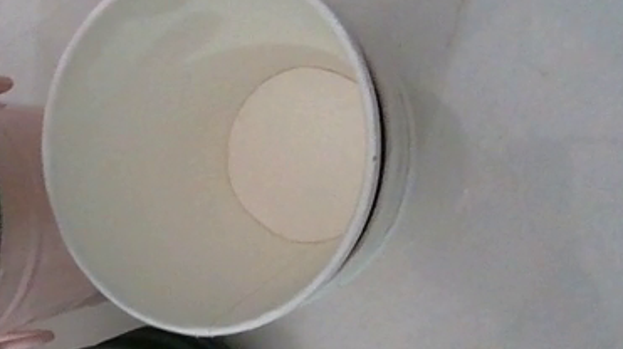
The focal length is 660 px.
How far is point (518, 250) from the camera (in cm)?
25.4
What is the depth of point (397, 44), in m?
0.264
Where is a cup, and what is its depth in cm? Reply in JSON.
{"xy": [212, 143], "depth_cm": 23.9}
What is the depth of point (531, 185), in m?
0.250
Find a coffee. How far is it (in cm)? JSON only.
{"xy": [170, 161], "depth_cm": 21.4}
